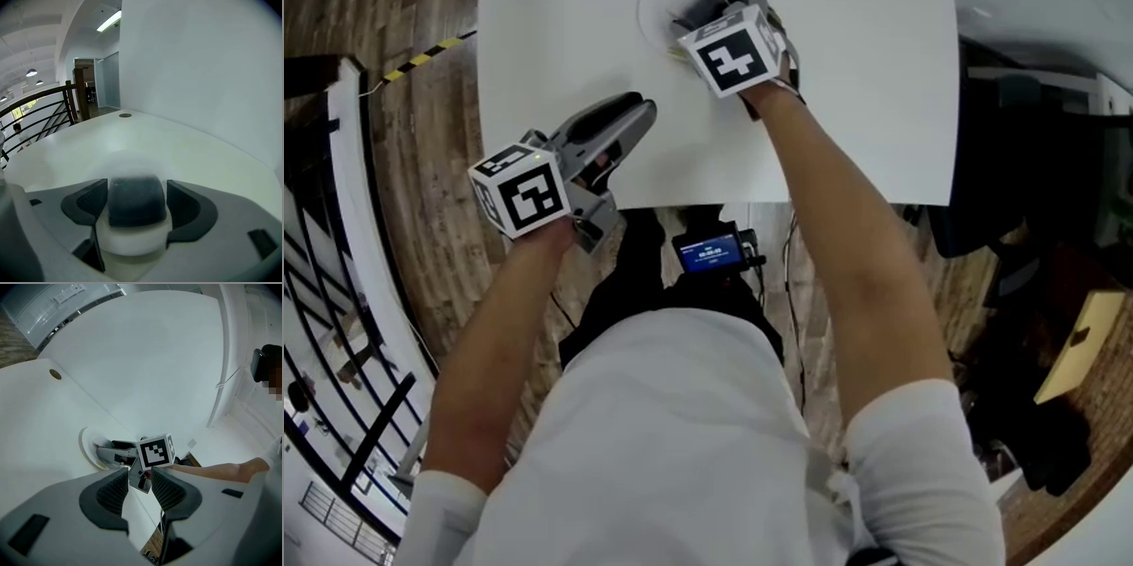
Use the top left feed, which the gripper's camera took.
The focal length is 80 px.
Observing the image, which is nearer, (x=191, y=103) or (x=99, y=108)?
(x=191, y=103)

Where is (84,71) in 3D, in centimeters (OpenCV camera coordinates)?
(-283.2, -361.8, 297.9)

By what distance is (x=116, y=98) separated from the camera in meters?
3.65

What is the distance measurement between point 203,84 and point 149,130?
0.26 meters

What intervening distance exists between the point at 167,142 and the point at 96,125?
259mm

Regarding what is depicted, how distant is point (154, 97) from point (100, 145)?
31.9 cm

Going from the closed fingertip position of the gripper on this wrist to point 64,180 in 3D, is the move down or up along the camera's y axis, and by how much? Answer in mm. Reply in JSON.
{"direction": "down", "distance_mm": 22}

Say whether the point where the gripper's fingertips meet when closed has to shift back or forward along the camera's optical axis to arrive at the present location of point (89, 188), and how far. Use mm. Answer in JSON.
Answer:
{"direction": "back", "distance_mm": 48}

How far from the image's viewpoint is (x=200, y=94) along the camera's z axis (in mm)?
243

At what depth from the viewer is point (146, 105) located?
0.41 m

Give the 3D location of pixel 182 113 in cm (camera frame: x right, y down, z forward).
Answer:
(17.3, -11.2, 31.8)

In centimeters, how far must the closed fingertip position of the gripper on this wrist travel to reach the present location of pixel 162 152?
11.2

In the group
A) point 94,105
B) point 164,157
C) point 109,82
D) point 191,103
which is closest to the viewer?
point 164,157

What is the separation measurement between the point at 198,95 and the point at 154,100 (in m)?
0.19

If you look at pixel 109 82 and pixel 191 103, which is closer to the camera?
pixel 191 103

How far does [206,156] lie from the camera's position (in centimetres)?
19.0

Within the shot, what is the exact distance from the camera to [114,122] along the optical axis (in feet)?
1.05

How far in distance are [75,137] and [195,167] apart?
342 millimetres

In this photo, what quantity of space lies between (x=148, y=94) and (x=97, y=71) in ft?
15.78

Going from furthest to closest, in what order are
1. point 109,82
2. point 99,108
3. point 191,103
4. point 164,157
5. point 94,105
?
point 94,105, point 99,108, point 109,82, point 191,103, point 164,157

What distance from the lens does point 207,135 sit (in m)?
0.28

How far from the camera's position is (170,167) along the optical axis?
160mm

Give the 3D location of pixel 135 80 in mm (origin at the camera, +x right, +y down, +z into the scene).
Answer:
(-27, -317, 375)

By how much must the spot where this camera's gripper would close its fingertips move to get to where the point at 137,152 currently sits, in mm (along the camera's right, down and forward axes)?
(4, -26, 84)

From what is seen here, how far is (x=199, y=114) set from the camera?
279 millimetres

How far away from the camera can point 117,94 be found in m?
3.48
